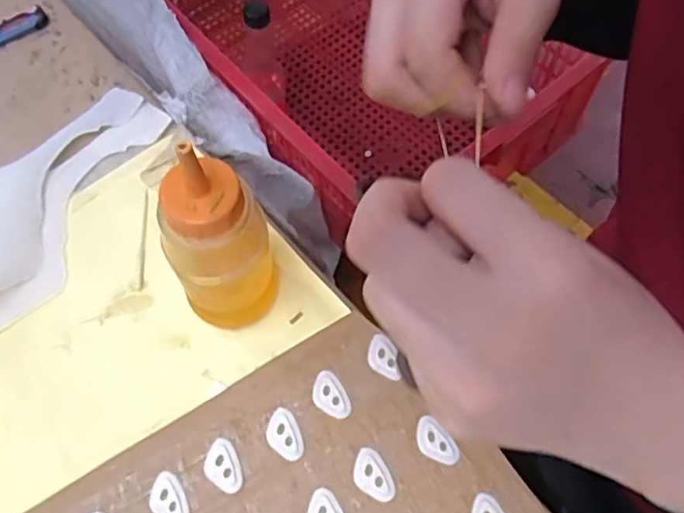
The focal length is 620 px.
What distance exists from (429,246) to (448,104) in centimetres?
7.8

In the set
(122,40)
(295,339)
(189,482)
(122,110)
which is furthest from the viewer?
(122,40)

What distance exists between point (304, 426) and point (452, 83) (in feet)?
0.619

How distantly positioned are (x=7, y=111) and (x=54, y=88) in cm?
3.4

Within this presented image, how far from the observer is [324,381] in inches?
13.09

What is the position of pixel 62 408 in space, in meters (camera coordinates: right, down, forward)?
(-0.147, 0.080, 0.329)

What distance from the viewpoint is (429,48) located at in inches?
8.91

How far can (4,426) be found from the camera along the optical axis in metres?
0.322

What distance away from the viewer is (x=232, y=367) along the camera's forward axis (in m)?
0.340

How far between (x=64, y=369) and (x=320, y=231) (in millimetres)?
436

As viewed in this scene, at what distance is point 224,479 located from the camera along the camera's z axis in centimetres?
31.0

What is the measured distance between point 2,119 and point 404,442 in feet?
1.084

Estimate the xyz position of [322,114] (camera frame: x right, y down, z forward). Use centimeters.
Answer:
(-2.8, -20.2, 88.2)

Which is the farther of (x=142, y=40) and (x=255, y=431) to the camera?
(x=142, y=40)

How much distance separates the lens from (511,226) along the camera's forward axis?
0.174m

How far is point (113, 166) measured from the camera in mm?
394

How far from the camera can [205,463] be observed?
313mm

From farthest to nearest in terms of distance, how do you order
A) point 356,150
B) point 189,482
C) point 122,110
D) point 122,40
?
point 356,150 > point 122,40 > point 122,110 > point 189,482

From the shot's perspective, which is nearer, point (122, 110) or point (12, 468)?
point (12, 468)

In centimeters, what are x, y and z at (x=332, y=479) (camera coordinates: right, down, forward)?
(-0.5, 11.0, 31.3)

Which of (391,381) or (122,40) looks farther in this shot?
(122,40)

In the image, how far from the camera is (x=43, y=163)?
389 millimetres

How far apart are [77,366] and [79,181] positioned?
0.119 meters
